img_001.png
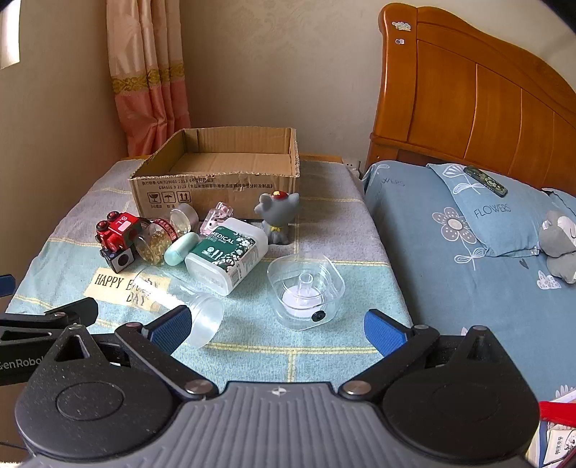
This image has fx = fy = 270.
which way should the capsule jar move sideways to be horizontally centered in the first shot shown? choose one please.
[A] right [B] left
A
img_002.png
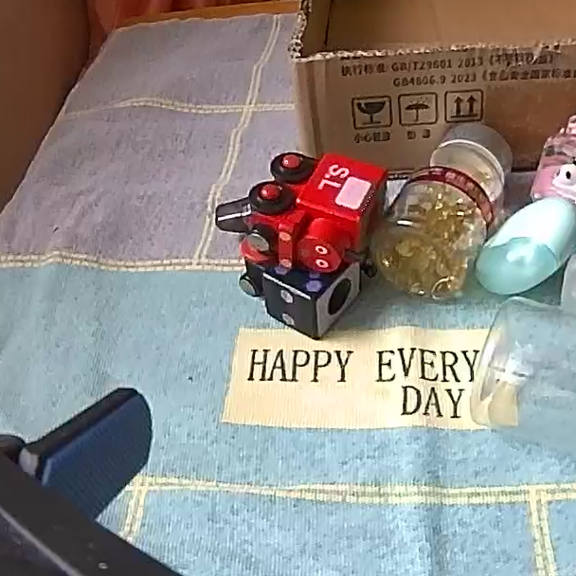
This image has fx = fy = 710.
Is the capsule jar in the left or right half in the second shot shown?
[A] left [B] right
B
